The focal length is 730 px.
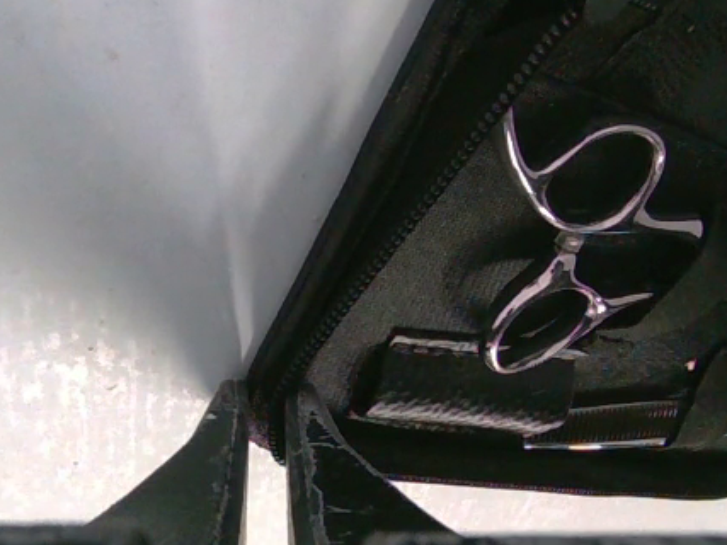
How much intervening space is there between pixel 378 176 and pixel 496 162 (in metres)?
0.02

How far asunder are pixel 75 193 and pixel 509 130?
0.231ft

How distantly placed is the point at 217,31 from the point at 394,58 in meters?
0.03

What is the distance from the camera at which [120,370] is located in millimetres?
133

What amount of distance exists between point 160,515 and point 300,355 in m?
0.06

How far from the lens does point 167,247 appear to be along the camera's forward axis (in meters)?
0.12

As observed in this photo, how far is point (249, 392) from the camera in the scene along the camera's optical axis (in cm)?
13.7

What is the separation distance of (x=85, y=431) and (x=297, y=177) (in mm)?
65

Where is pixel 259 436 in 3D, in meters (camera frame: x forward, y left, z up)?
(0.108, 0.016, -0.025)

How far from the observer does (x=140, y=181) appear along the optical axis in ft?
0.37

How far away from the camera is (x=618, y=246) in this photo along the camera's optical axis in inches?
6.02

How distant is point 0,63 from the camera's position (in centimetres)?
9.5

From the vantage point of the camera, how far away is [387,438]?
0.16 m

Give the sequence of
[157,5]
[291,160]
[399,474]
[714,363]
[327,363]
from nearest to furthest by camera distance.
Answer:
[157,5] → [291,160] → [327,363] → [399,474] → [714,363]

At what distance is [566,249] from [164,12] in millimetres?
85

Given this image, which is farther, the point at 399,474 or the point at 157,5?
the point at 399,474

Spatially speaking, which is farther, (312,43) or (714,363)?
(714,363)

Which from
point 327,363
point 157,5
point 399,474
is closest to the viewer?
point 157,5

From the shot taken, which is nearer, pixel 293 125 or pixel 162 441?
pixel 293 125

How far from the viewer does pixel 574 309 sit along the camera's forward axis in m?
0.16

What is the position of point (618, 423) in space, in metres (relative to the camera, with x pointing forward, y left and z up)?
(0.195, -0.065, -0.039)

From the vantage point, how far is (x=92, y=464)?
0.14m

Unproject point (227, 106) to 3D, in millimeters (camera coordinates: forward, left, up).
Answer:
(112, 21, 25)
